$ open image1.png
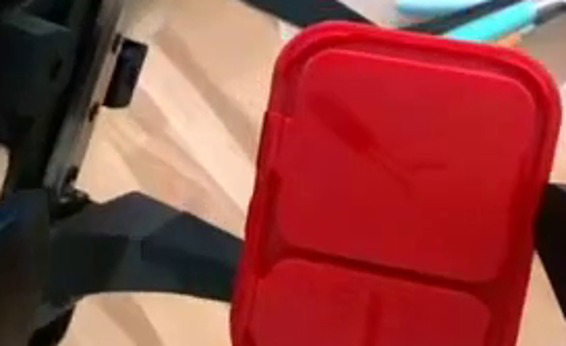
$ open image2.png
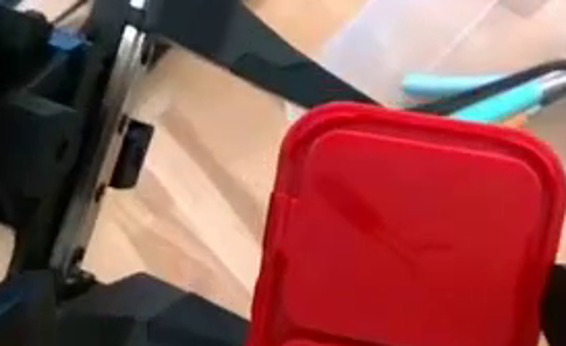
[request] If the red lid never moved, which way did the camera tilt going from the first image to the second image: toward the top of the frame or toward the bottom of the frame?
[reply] toward the top of the frame
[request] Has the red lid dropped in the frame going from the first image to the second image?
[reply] yes
